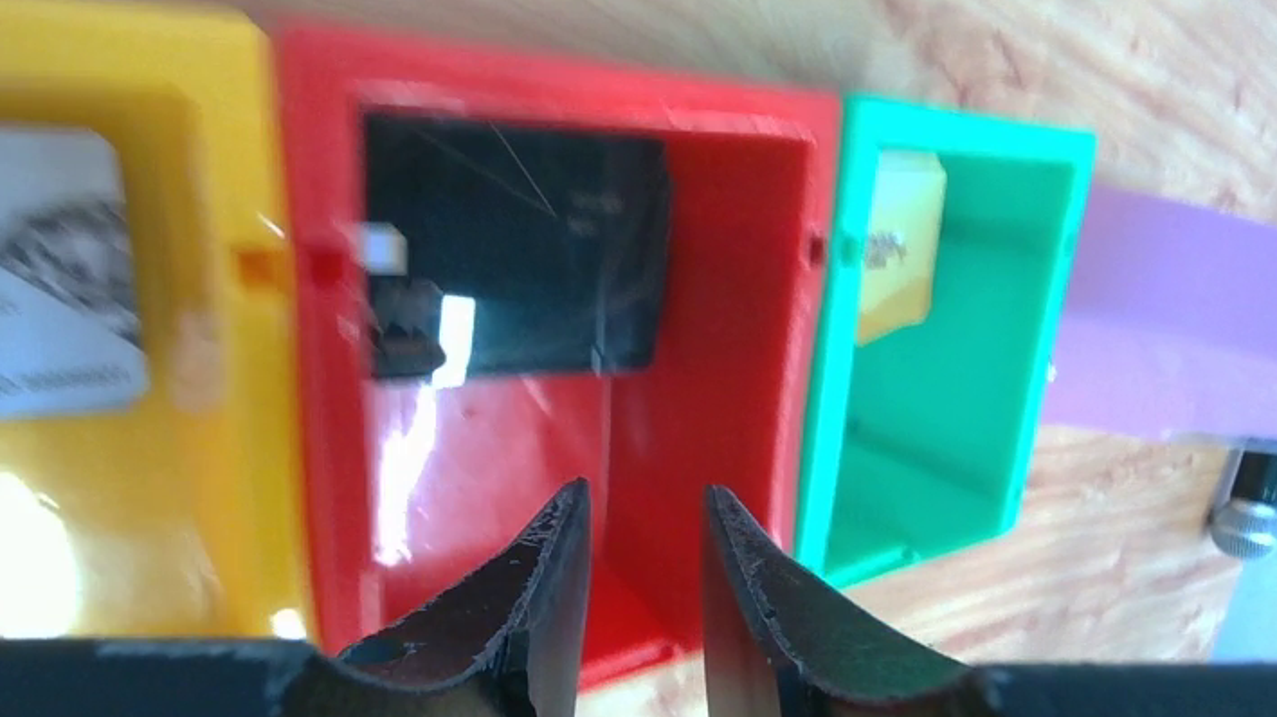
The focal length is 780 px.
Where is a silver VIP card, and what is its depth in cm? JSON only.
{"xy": [9, 343], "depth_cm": 15.3}
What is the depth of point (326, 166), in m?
0.12
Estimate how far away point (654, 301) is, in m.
0.21
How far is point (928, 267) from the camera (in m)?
0.28
